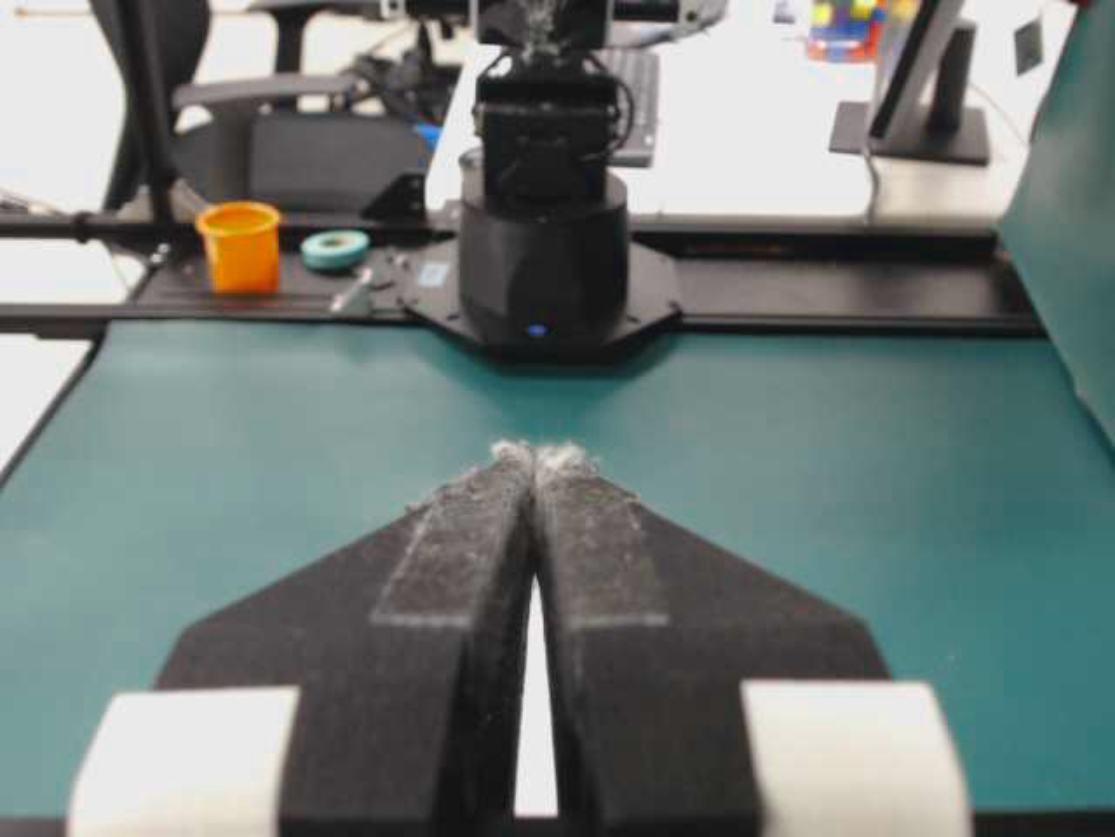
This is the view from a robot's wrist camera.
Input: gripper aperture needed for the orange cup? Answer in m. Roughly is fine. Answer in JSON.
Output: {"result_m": 0.06}
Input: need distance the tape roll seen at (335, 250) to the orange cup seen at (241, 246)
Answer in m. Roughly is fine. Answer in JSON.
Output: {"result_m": 0.08}
